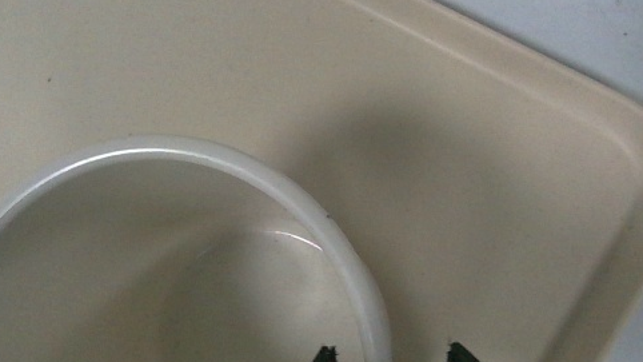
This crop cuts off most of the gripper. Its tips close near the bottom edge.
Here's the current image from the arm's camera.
Q: how far r the fingers from the plate at (471, 138)
Report lengths in centimeters.
A: Approximately 10.6 centimetres
